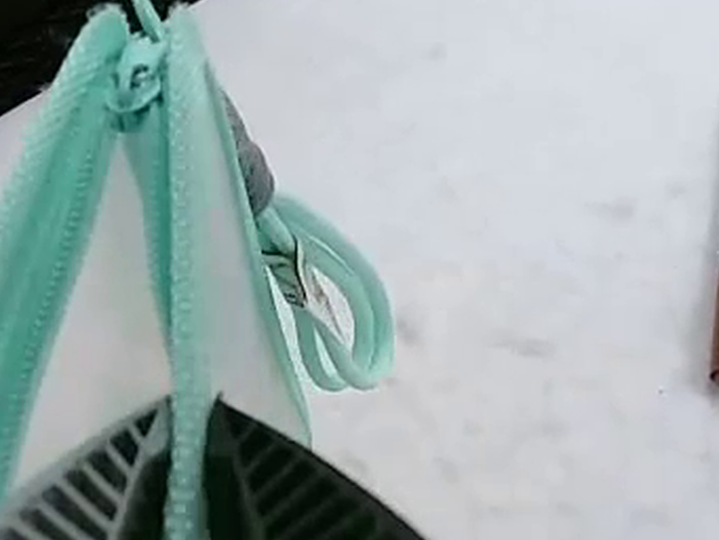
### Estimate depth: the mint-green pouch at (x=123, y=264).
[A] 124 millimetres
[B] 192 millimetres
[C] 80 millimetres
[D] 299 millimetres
D

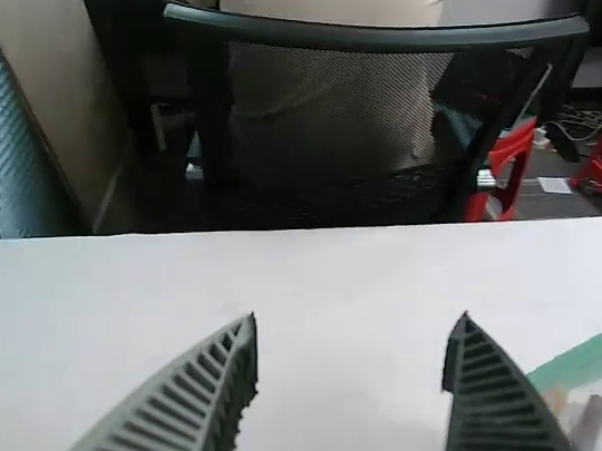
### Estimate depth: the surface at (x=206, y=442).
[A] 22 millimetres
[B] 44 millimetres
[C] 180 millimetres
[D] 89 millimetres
D

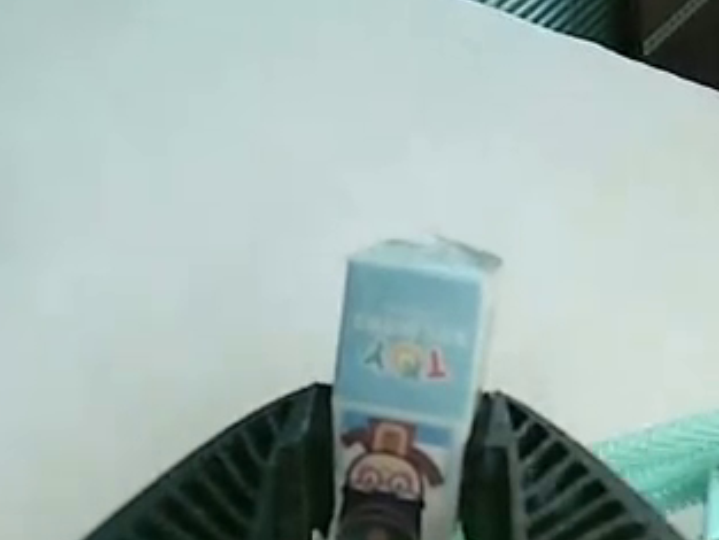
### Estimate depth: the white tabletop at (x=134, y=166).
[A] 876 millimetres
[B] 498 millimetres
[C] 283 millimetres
B

